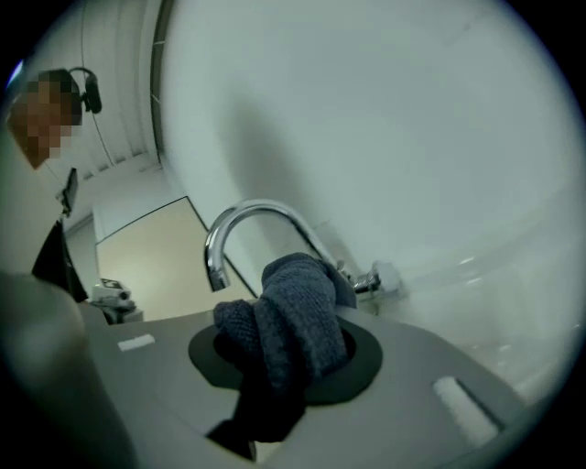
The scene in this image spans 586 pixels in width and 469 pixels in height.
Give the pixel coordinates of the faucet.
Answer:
(217,246)

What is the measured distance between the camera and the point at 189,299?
27.27 inches

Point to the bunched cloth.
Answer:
[294, 310]

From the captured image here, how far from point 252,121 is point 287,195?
0.18 meters

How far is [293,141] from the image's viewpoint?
21.5cm

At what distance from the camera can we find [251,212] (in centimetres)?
17.3

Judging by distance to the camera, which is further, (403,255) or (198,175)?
(198,175)

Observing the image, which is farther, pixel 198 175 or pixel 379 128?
pixel 198 175

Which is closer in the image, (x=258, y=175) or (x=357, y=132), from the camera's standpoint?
(x=357, y=132)

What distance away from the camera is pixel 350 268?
0.26m

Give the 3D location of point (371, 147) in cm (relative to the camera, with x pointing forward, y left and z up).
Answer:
(14.5, -10.4, 10.8)

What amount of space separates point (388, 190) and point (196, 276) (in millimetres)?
1029

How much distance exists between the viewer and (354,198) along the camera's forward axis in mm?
193

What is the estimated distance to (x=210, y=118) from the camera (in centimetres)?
34.1

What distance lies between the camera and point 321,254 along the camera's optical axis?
0.644ft

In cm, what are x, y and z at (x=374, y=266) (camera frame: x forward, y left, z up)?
(21.6, -14.8, -6.1)

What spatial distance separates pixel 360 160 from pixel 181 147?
3.368 feet

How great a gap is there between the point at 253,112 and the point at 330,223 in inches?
11.10

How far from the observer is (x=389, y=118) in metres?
0.11
